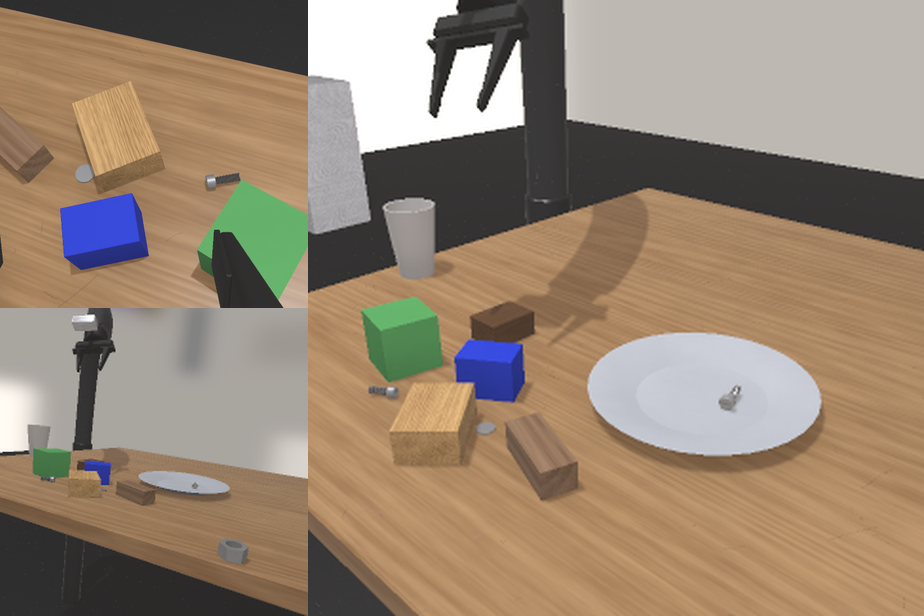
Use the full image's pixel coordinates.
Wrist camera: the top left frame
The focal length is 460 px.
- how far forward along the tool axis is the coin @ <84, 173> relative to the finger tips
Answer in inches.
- 11.6 inches
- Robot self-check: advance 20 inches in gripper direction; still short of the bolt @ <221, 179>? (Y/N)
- N
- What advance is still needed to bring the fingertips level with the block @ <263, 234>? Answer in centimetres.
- 17.8 centimetres
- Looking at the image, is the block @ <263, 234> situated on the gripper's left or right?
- Right
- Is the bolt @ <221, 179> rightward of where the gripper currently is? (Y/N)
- Y
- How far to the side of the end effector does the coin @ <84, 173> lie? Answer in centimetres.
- Left: 5.1 centimetres
